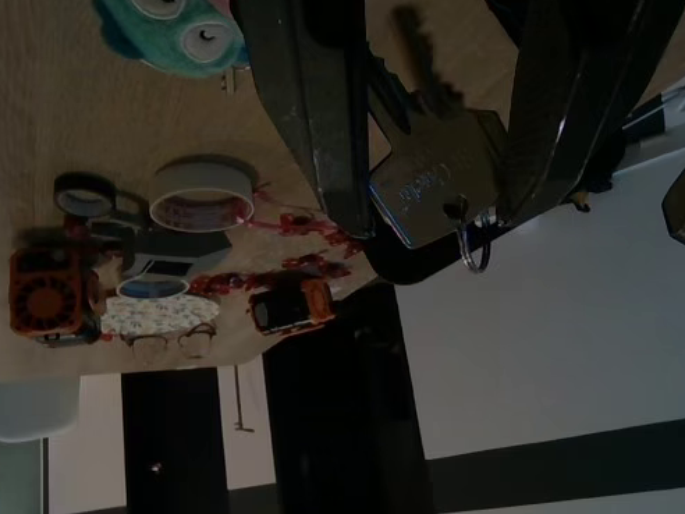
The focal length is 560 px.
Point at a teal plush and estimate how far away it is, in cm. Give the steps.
Location: (160, 22)
Endpoints: (98, 12), (222, 12)
Size in pixels = 222 - 98 = 124 px
Physical size ~ 5.3 cm
Distance = focal length * physical size / size in pixels = 560 * 5.3 / 124 = 23.9 cm
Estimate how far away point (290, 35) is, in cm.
6.4
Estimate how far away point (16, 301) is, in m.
0.479
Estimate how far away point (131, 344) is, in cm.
83.4
